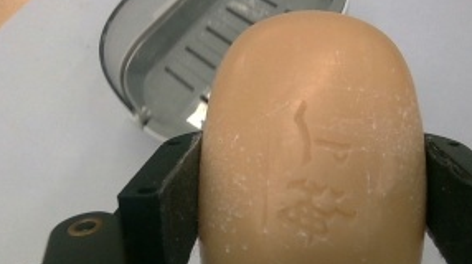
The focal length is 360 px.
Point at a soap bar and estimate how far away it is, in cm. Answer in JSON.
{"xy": [312, 164], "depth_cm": 7.7}
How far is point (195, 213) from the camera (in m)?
0.090
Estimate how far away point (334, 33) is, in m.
0.086
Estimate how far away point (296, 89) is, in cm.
8.0
